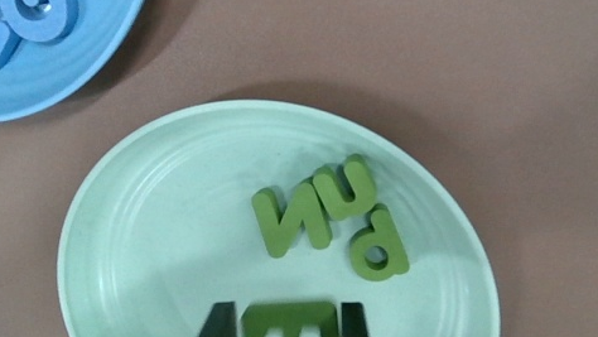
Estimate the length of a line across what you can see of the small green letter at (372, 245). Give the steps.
Actual size ≈ 2.3 cm
Opposite edges: (350, 254), (398, 236)
Apparent size = √((398 - 350)² + (254 - 236)²) = 51 px
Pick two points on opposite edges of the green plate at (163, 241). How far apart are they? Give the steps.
Actual size ≈ 18.1 cm
Opposite edges: (60, 246), (478, 239)
Apparent size = √((478 - 60)² + (246 - 239)²) = 418 px
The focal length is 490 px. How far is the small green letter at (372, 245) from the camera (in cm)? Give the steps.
Distance = focal length · actual size / apparent size = 490 · 2.3 / 51 = 22.1 cm
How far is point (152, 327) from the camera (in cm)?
25.0
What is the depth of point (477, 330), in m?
0.205
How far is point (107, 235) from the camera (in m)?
0.232
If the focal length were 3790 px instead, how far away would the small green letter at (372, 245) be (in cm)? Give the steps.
Distance = focal length · actual size / apparent size = 3790 · 2.3 / 51 = 170.9 cm
